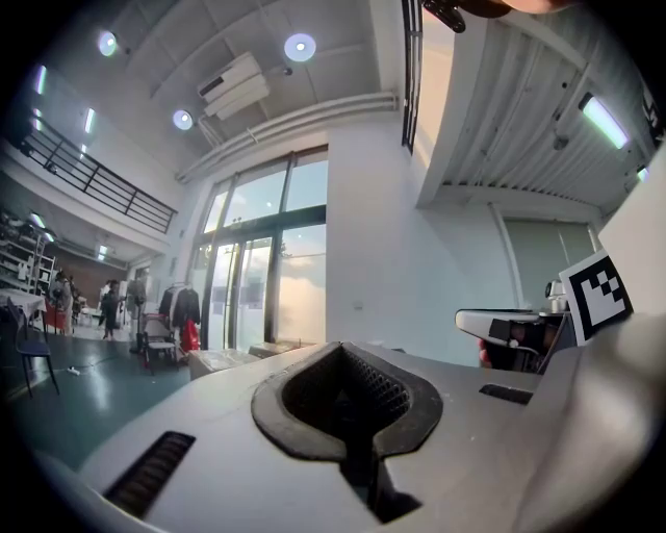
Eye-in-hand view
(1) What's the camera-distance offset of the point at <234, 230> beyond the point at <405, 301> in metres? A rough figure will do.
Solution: about 1.1 meters
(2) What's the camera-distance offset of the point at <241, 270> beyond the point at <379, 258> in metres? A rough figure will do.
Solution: about 0.8 meters
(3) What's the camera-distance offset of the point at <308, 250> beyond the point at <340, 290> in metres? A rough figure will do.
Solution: about 0.6 meters
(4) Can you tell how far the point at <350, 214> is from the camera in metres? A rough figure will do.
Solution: about 2.0 meters
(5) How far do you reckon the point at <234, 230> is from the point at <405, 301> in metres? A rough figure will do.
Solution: about 3.1 meters
